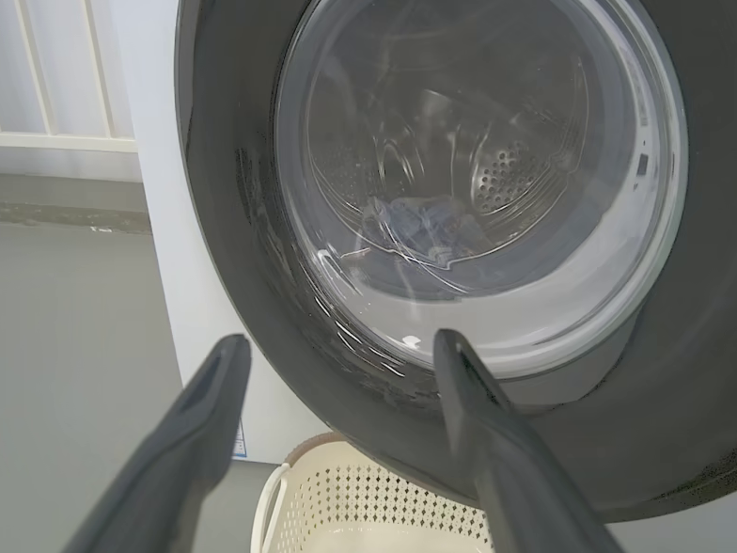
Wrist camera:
Input: Work out how far the surface at (691, 521) is from the camera's viewpoint. (Unit: m)
Output: 0.576 metres or so.
Input: What's the depth to the surface at (109, 252) (m)?
Output: I'd say 1.063 metres.
Input: How much distance lies between the surface at (143, 56) and the surface at (15, 251), point to point (m)?
Output: ~0.952 metres
Input: What distance separates the surface at (81, 187) from the camera (m)?
Output: Depth: 1.154 metres.
Input: Distance of the surface at (319, 549) from the lens (m)?
Output: That's 0.530 metres.
Input: What distance is there between the surface at (81, 187) and the surface at (277, 464) (m)?
Output: Straight line: 0.952 metres.
Input: Compute the depth of the surface at (277, 464) in camera coordinates. (Unit: m)
Output: 0.628 metres.
